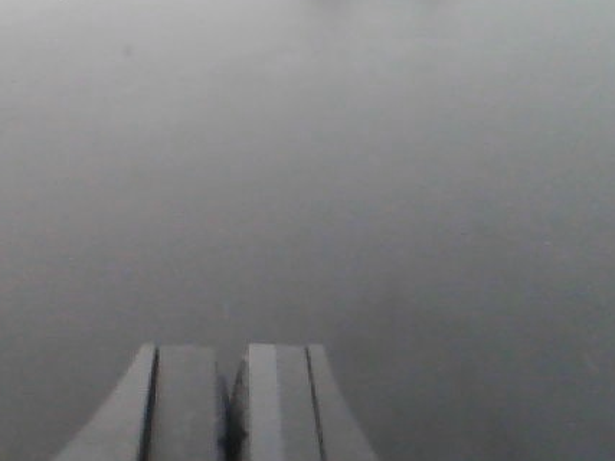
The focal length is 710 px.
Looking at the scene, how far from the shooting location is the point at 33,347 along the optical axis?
0.30 meters

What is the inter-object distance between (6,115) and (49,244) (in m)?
0.18

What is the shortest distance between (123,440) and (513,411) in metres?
0.21

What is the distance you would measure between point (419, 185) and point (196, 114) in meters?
0.17

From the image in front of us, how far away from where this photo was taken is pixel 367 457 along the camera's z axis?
0.09m

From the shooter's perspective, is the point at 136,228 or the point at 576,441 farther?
the point at 136,228

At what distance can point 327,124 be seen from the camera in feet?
1.56

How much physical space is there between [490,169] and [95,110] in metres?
0.27

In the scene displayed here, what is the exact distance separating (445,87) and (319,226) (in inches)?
7.64

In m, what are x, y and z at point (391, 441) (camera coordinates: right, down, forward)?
(0.030, 0.078, 0.268)

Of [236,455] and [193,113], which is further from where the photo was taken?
[193,113]

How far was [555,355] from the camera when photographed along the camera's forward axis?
0.986 ft

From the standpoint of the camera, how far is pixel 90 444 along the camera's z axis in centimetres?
8.7

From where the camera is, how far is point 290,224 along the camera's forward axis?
1.255ft

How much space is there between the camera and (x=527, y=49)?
1.862ft

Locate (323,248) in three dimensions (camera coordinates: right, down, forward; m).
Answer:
(0.008, 0.009, 0.364)

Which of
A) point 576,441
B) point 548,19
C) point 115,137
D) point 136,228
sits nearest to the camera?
point 576,441

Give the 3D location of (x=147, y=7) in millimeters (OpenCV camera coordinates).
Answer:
(-156, -218, 680)

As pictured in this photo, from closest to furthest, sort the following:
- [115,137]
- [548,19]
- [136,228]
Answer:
[136,228] < [115,137] < [548,19]

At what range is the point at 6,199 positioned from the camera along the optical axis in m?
0.40

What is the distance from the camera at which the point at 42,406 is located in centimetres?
27.7

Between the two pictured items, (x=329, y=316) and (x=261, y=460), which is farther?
(x=329, y=316)

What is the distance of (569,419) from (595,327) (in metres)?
0.06
